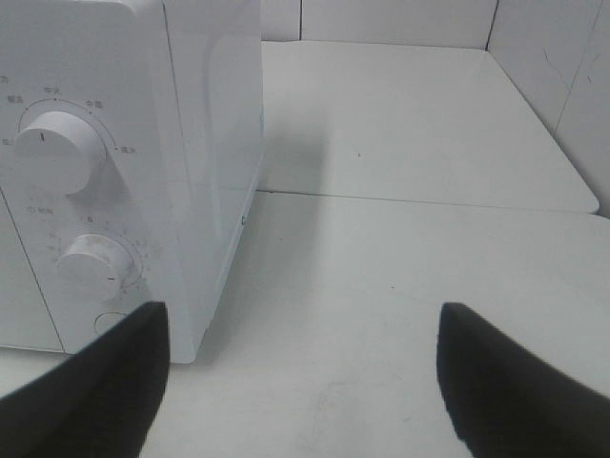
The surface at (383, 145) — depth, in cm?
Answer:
It's 65.6 cm away.
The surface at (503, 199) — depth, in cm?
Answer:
It's 55.3 cm away.
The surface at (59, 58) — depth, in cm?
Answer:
It's 21.6 cm away.
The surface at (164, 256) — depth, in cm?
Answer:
It's 27.8 cm away.
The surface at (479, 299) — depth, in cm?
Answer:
It's 42.2 cm away.
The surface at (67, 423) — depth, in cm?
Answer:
It's 6.8 cm away.
